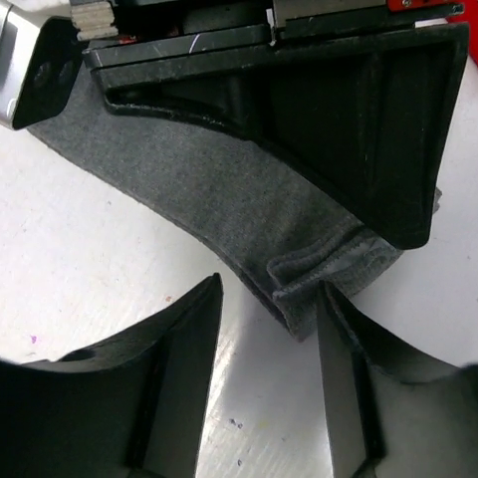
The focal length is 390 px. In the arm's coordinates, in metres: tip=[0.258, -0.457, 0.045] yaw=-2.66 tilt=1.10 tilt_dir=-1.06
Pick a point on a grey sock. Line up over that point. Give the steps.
Grey sock: pixel (278, 231)
Going straight down, the gripper lands at: (274, 293)
Error right in the picture: about 0.001 m
Error up in the picture: about 0.029 m
Picture right, in the arm's axes = (cos(yaw), sin(yaw)) = (cos(-2.66), sin(-2.66)) = (-0.886, -0.463)
Picture up, in the arm's axes = (-sin(yaw), cos(yaw)) = (0.463, -0.886)
Move = error right * picture right + error up * picture up = 0.001 * (-0.886, -0.463) + 0.029 * (0.463, -0.886) = (0.013, -0.026) m
New position = tip + move = (0.258, -0.457) + (0.013, -0.026) = (0.271, -0.483) m
Length of the move = sqrt(0.013^2 + (-0.026)^2) = 0.029 m
Lined up already (within 0.02 m)? 0.029 >= 0.02, so no
